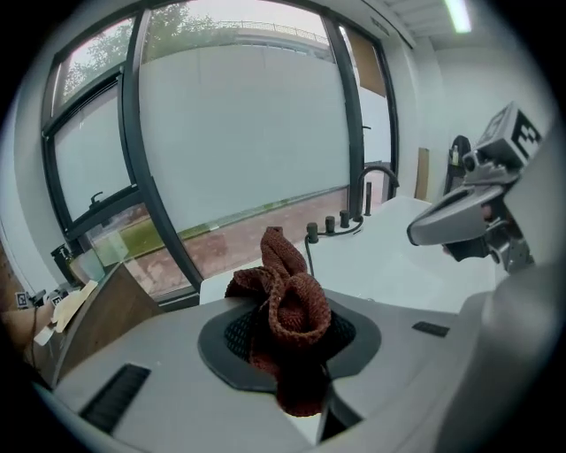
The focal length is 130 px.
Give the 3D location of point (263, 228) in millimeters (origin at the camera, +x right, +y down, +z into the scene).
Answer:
(-166, 20, 1036)

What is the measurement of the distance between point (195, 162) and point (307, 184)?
0.809 metres

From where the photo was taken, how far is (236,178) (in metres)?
0.803

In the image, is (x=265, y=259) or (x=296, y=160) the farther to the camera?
(x=296, y=160)

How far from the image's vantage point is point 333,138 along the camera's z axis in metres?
0.981

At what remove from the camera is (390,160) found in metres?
1.422

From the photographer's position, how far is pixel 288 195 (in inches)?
39.78

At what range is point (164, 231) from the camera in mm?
657

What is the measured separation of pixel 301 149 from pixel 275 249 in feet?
3.282

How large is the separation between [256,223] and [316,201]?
0.553 meters

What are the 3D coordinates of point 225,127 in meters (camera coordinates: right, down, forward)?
(-0.350, -0.591, 0.658)

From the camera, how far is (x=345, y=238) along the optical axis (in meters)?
0.584

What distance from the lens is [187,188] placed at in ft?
2.279

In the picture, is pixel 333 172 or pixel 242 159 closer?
pixel 242 159

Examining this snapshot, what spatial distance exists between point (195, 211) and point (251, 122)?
67.4 centimetres

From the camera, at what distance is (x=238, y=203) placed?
0.869m

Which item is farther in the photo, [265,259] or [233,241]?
[233,241]
